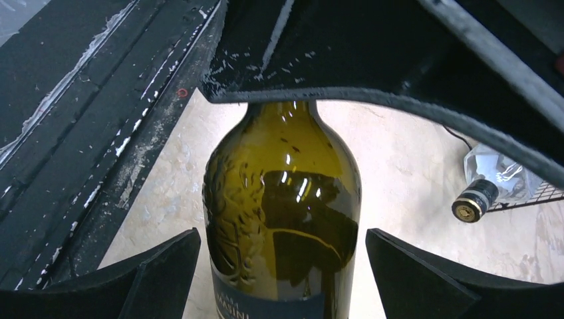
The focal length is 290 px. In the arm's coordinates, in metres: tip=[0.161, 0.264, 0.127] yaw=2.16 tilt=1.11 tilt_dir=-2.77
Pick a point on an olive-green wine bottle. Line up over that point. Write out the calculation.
Olive-green wine bottle: pixel (282, 179)
Spot straight below the gripper: (282, 234)
Error right in the image ≈ -0.018 m
Error up in the image ≈ 0.016 m
Image right, in the arm's axes = (cos(yaw), sin(yaw)) = (cos(2.16), sin(2.16)) = (-0.556, 0.831)
Image up, in the arm's axes = (-sin(yaw), cos(yaw)) = (-0.831, -0.556)
Move = error right * image right + error up * image up = -0.018 * (-0.556, 0.831) + 0.016 * (-0.831, -0.556) = (-0.003, -0.024) m
New position = tip + move = (0.161, 0.264) + (-0.003, -0.024) = (0.158, 0.240) m
Distance to move = sqrt((-0.003)^2 + (-0.024)^2) = 0.024 m
Already lined up (within 0.02 m)? 0.024 >= 0.02, so no
